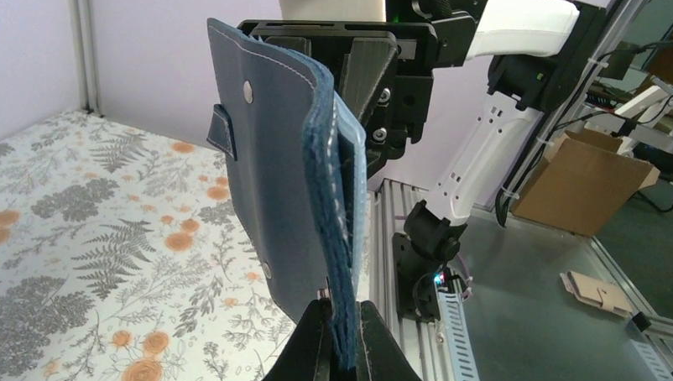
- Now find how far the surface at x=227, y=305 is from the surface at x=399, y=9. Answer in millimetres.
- The distance is about 429 millimetres.
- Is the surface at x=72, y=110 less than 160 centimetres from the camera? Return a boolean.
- True
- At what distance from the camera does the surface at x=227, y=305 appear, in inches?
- 19.9 inches.
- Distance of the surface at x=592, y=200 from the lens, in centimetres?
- Approximately 87.5 centimetres.
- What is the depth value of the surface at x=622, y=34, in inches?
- The depth is 26.4 inches.
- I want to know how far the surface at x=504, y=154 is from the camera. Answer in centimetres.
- 49.9 centimetres or so.
